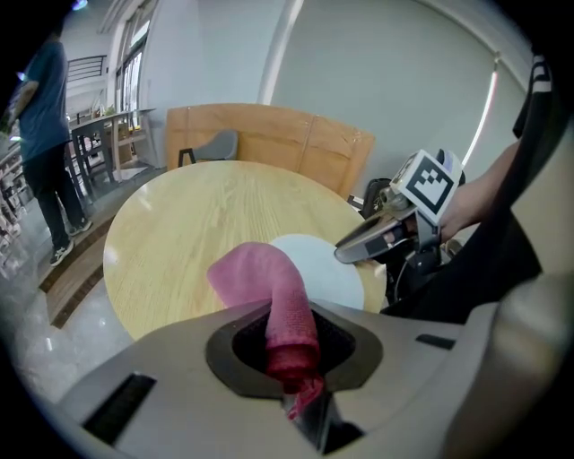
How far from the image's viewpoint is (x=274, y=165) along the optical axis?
95.6cm

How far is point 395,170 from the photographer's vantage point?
897 millimetres

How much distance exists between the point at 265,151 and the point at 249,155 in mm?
147

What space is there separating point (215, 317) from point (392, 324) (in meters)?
0.10

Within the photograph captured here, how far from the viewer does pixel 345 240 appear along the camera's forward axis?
225 mm

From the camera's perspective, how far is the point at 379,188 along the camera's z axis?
0.93 metres

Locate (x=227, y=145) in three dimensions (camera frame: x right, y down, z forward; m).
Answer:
(-0.486, -0.666, 0.901)

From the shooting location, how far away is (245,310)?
0.08 metres

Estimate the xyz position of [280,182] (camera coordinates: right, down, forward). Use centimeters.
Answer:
(-2.9, -15.2, 40.9)

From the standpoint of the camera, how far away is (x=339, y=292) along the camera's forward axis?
0.17 m

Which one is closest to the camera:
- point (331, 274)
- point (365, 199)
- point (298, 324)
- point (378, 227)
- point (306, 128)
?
point (298, 324)

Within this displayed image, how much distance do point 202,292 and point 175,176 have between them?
352mm

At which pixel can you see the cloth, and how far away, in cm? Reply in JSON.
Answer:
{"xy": [289, 303], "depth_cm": 7.5}

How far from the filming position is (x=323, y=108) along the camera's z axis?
0.80 m

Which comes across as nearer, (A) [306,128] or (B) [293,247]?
(B) [293,247]

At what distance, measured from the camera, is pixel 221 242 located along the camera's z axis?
189 millimetres

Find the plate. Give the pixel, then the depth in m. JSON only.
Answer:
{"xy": [318, 269], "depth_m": 0.190}

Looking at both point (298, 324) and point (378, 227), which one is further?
point (378, 227)

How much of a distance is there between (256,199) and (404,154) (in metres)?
1.23
